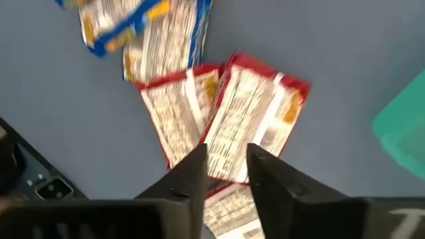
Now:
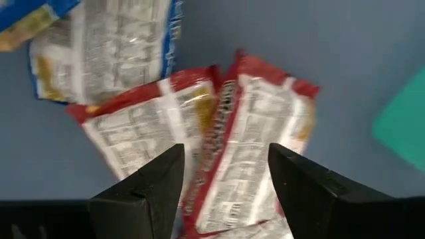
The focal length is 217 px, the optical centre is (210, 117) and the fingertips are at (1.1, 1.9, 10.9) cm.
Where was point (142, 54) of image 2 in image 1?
[178, 53]
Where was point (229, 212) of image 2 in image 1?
[222, 165]
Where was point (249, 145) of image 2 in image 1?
[234, 113]
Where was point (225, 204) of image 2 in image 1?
[219, 158]
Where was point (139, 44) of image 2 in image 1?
[177, 47]
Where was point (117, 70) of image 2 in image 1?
[164, 62]
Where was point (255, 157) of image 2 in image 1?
[240, 123]
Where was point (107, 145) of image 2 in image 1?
[153, 107]
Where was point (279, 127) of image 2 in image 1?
[262, 106]
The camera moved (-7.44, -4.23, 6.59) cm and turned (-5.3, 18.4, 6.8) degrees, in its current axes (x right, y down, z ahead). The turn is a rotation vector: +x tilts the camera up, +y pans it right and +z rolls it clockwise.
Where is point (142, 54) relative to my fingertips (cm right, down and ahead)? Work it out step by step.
Same point in image 1: (178, 53)
Lens distortion: small
With the camera's turn undone = (178, 53) rotated by (5.3, -18.4, -6.8) degrees = (88, 31)
Parallax in x = 88 - 142 = -54 px
Pixels from centre = 88 - 210 = -122 px
Depth = (focal length × move right - pixels from centre × move ahead) / parallax = (217 × (-7.44) - (-122) × 6.59) / (-54) = (-1614.48 - (-803.98)) / (-54) = -810.5 / (-54) = 15.0 cm
Right of the camera = (x - centre x) × depth / focal length = (142 - 210) × 15.0 / 217 = -4.7 cm
Down from the camera = (y - centre y) × depth / focal length = (54 - 117) × 15.0 / 217 = -4.4 cm
From the fingertips = (right, down, depth) - fingertips = (-4.7, -4.4, 15.0) - (1.1, 1.9, 10.9) = (-5.8, -6.3, 4.1) cm
Between the fingers? no
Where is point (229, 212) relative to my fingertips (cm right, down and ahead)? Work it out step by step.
Same point in image 1: (222, 165)
Lens distortion: small
With the camera's turn undone = (222, 165) rotated by (5.3, -18.4, -6.8) degrees = (156, 148)
Parallax in x = 156 - 229 = -73 px
Pixels from centre = 156 - 210 = -54 px
Depth = (focal length × move right - pixels from centre × move ahead) / parallax = (217 × (-7.44) - (-54) × 6.59) / (-73) = (-1614.48 - (-355.86)) / (-73) = -1258.62 / (-73) = 17.2 cm
Right of the camera = (x - centre x) × depth / focal length = (229 - 210) × 17.2 / 217 = 1.5 cm
Down from the camera = (y - centre y) × depth / focal length = (212 - 117) × 17.2 / 217 = 7.5 cm
From the fingertips = (right, down, depth) - fingertips = (1.5, 7.5, 17.2) - (1.1, 1.9, 10.9) = (0.4, 5.6, 6.3) cm
Between the fingers? no
